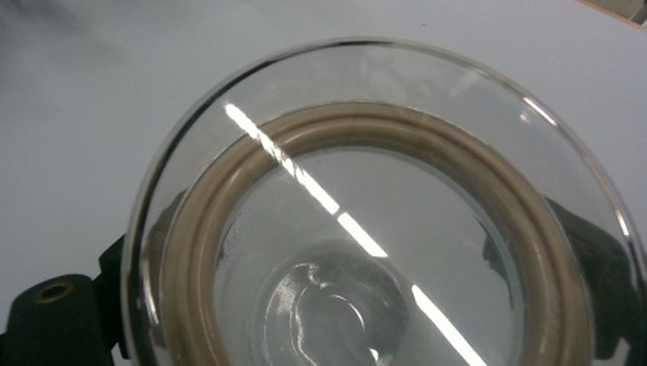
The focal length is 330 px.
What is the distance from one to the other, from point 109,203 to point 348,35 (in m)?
0.21

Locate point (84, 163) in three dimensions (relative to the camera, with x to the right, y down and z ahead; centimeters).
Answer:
(-14.5, -1.1, 20.1)

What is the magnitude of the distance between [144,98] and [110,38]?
0.08 metres

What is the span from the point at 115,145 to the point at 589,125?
0.31 m

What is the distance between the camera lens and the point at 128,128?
214 mm

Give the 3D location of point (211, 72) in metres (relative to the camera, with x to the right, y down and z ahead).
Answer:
(-0.082, -0.081, 0.242)

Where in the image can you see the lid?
(382,221)

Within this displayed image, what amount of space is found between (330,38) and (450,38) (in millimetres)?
97

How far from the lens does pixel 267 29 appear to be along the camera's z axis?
0.879ft

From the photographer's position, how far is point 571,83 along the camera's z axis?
9.46 inches

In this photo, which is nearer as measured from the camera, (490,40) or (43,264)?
(43,264)

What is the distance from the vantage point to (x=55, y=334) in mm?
51

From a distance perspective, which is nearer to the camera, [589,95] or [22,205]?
[22,205]

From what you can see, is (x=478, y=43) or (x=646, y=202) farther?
(x=478, y=43)

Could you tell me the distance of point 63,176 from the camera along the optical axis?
19.6 cm

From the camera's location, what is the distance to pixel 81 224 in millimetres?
181

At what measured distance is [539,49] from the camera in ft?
0.85

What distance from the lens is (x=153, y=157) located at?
0.20 m
